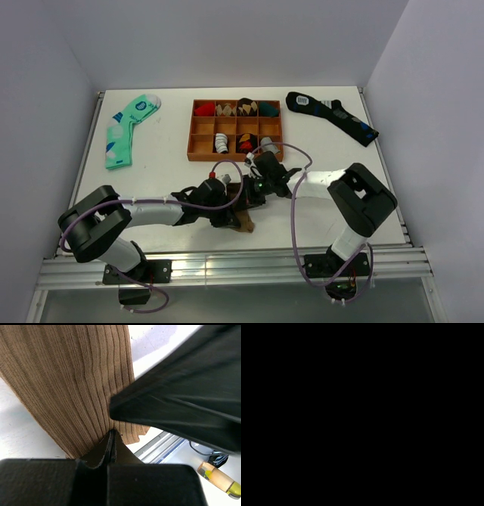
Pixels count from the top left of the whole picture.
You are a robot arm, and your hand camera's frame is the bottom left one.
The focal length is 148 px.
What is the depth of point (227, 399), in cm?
6.5
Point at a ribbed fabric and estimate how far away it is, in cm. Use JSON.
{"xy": [72, 381], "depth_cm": 9.8}
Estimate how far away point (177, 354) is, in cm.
6.8
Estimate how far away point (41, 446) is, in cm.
11.6
